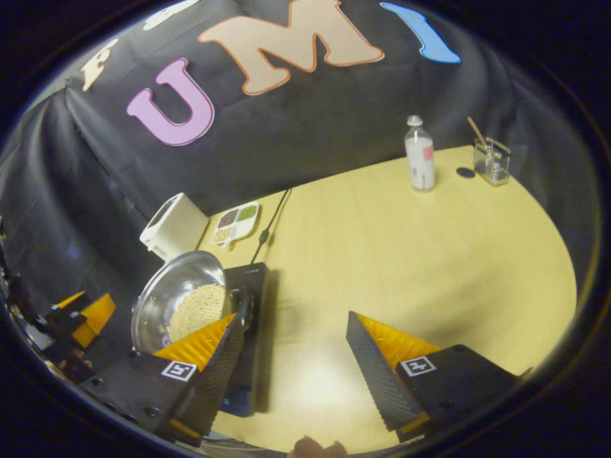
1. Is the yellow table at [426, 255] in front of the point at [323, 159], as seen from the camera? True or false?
true
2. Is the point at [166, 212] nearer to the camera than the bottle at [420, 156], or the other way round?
the bottle at [420, 156]
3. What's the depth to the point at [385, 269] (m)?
0.332 meters
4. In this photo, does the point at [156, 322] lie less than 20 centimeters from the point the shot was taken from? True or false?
false
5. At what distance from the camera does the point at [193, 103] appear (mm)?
404 millimeters
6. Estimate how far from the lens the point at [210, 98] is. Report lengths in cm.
40.1 centimeters
